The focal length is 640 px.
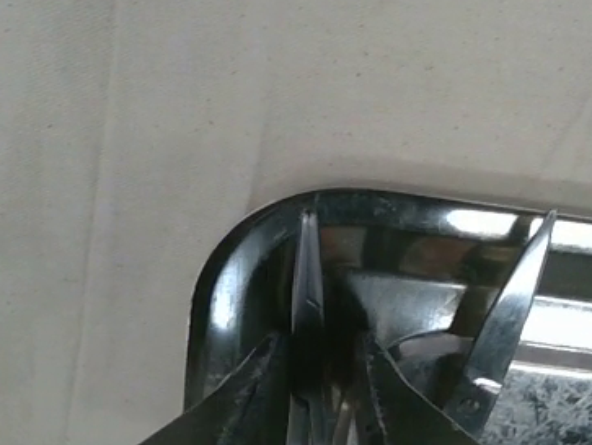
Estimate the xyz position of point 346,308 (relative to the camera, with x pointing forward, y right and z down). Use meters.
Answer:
(0.144, 0.012, 0.020)

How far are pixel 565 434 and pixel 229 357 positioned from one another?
84mm

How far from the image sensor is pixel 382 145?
0.451ft

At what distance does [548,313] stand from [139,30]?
110mm

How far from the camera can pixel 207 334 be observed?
0.486ft

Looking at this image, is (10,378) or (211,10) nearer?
(211,10)

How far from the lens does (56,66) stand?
0.141m

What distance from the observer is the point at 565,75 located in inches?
5.10

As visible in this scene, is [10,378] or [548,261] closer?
[548,261]

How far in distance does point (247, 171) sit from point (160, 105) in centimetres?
2.3

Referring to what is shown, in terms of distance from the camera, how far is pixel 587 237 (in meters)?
0.135

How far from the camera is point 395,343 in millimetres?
146

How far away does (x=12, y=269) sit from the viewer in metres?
0.154

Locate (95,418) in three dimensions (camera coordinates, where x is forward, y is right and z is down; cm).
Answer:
(16.2, -5.0, 4.9)

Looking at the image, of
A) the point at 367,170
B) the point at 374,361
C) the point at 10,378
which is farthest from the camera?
the point at 10,378

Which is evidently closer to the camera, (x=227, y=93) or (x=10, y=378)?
(x=227, y=93)

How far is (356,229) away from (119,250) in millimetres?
55

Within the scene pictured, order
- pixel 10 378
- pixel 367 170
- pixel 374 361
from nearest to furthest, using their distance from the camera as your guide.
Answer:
pixel 374 361 < pixel 367 170 < pixel 10 378

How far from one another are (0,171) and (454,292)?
105mm

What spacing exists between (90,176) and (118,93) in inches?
0.78

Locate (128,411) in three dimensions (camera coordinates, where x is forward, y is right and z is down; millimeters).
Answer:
(161, -41, 47)

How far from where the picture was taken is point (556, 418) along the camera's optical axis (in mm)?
148

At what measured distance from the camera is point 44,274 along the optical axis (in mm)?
154
